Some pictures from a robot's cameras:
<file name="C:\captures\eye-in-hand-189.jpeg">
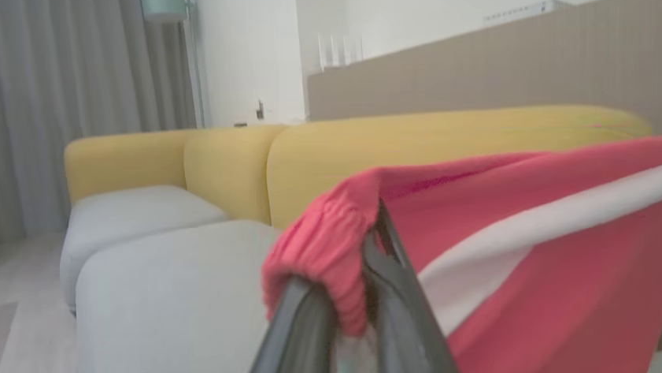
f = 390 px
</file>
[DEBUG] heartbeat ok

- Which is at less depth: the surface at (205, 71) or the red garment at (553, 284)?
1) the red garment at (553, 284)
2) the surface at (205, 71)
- 1) the red garment at (553, 284)
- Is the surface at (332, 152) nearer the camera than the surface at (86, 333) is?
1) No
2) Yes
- 1) No
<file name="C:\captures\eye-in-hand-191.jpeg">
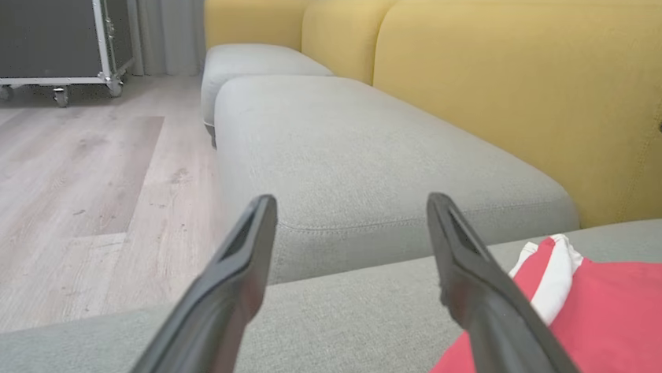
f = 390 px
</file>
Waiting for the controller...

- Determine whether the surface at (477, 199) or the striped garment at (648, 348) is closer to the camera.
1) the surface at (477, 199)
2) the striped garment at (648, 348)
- 2) the striped garment at (648, 348)
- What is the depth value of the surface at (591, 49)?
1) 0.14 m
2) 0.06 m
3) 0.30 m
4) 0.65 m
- 4) 0.65 m
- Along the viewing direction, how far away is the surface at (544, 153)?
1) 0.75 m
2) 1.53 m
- 1) 0.75 m
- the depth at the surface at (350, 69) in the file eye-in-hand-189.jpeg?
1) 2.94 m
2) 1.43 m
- 2) 1.43 m
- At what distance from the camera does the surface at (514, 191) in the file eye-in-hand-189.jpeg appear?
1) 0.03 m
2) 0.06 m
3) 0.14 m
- 3) 0.14 m
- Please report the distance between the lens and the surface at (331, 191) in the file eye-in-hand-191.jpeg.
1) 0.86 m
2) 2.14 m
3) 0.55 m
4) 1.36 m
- 3) 0.55 m
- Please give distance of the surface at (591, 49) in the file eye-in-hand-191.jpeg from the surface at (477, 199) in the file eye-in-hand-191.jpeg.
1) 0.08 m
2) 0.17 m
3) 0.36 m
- 3) 0.36 m
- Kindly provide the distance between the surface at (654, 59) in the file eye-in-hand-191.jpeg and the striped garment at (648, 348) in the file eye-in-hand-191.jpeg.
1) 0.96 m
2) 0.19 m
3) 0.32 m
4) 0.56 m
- 4) 0.56 m
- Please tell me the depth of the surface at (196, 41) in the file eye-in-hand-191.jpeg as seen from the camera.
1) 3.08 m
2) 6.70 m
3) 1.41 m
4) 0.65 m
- 1) 3.08 m
